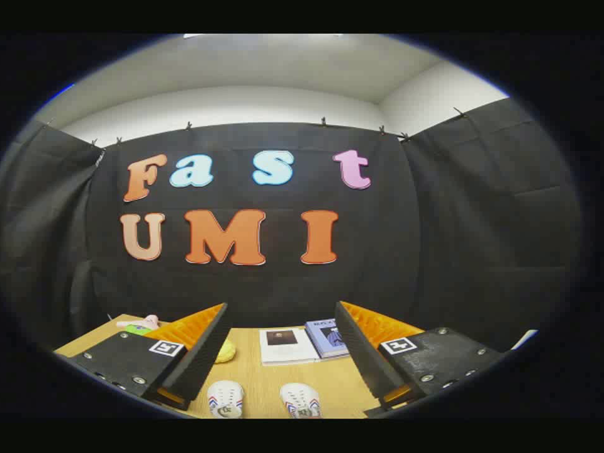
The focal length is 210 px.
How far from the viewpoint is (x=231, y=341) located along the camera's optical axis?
67.3 cm

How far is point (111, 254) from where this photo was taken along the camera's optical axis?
71.3 centimetres

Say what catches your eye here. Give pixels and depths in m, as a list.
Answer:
- white booklet (286,345): 0.660 m
- blue book (328,338): 0.657 m
- wooden table (324,380): 0.443 m

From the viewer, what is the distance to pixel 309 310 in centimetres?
89.2

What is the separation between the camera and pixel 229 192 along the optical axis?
2.845 ft

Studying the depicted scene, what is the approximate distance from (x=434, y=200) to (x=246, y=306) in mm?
1164

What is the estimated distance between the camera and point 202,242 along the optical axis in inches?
32.49

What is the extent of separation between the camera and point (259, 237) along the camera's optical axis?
2.866 feet

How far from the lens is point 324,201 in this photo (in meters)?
0.950

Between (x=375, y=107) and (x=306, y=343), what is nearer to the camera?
(x=306, y=343)

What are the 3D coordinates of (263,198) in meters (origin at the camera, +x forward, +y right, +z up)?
(0.895, -0.167, 0.144)

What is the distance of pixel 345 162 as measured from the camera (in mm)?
1000

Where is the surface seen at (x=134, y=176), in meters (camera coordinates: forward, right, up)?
(0.772, -0.845, 0.311)

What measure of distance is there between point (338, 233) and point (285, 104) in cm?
132.2

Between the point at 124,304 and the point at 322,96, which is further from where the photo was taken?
the point at 322,96

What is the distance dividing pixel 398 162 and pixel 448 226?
0.513 metres

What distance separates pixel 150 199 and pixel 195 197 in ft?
0.802

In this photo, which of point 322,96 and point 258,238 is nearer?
point 258,238
